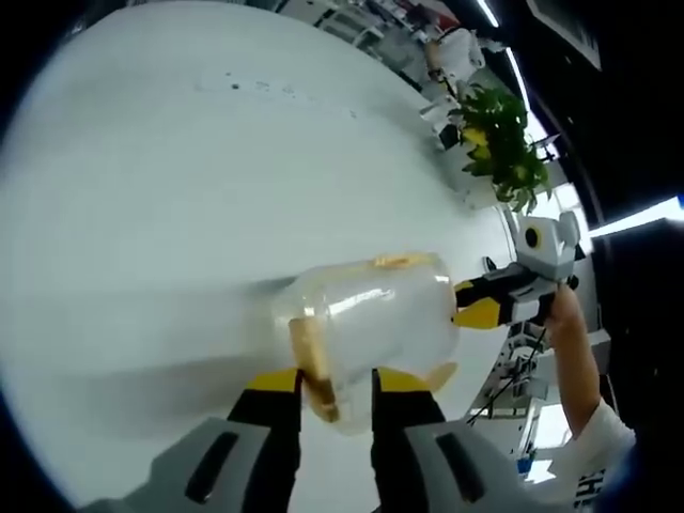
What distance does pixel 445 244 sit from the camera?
40.7 centimetres

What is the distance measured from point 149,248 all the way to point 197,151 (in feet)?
0.330

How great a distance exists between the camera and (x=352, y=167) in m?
0.285

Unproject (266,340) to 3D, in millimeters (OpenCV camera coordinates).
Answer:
(-56, 59, 165)

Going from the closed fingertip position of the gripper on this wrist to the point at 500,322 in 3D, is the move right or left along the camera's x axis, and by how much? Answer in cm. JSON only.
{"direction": "right", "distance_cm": 16.1}

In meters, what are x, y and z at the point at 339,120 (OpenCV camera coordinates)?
(0.003, -0.229, 0.303)

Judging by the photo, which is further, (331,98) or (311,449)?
(331,98)

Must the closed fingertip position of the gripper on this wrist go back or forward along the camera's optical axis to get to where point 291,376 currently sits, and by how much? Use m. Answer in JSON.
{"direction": "back", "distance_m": 0.025}

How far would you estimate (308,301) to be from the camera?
11.3 centimetres

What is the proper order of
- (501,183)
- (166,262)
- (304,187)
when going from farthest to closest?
(501,183), (304,187), (166,262)

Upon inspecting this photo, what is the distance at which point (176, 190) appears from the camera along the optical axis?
144 mm

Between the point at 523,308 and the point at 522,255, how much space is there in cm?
8.5

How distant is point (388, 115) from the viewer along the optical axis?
1.427 feet

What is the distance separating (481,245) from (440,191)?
0.268 m

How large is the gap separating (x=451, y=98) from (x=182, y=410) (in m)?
0.913

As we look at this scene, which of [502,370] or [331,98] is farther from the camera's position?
[502,370]

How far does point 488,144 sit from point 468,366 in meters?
0.486

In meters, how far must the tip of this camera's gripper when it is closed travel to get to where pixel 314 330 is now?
0.030

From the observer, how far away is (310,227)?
218 mm

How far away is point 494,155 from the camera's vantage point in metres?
0.383

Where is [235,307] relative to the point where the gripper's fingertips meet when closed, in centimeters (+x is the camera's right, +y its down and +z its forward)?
(-7.4, -1.9, 3.3)

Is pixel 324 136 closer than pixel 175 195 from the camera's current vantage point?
No

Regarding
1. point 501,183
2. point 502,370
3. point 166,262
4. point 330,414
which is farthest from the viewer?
point 502,370

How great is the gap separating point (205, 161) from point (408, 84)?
3.559 feet

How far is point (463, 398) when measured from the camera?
334 mm

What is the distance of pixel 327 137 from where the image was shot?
10.72 inches

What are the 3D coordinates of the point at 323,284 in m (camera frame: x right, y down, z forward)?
(-0.008, 0.011, 0.125)
